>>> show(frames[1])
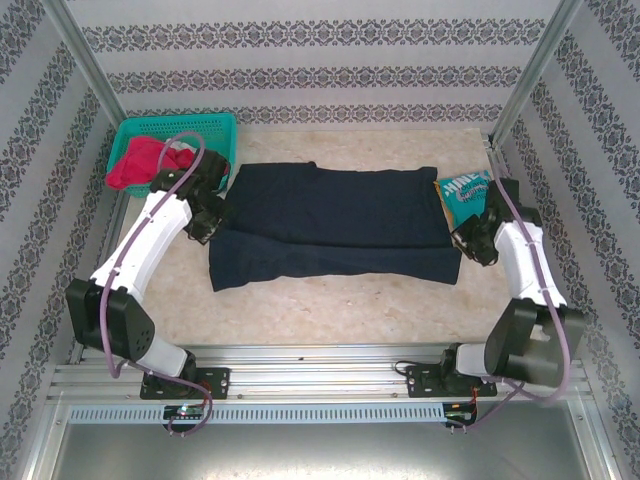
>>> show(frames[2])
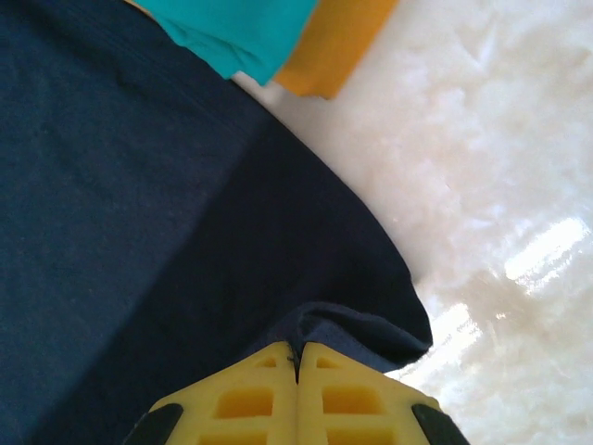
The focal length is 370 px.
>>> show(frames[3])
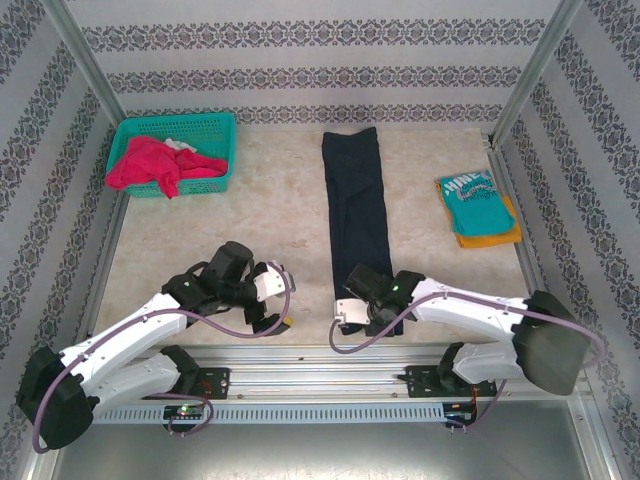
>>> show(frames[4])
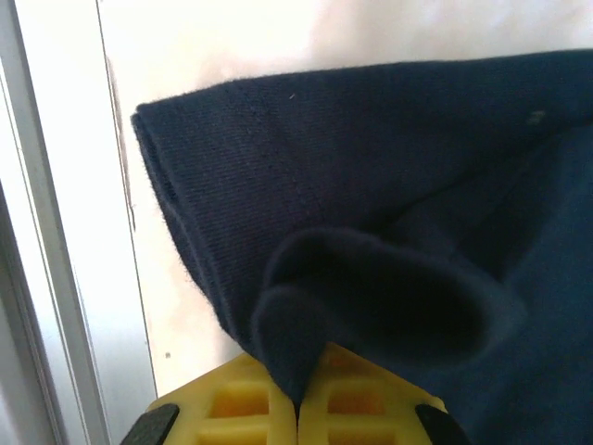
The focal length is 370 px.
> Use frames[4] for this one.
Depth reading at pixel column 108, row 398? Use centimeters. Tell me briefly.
Somewhere near 12 cm.
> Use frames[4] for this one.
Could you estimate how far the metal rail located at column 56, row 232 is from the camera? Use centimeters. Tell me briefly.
Looks like 10 cm.
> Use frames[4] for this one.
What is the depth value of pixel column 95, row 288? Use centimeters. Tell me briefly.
Around 11 cm.
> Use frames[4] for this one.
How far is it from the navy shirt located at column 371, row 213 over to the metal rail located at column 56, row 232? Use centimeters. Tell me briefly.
Estimated: 9 cm.
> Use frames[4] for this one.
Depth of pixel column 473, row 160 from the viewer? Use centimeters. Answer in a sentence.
It's roughly 10 cm from the lens.
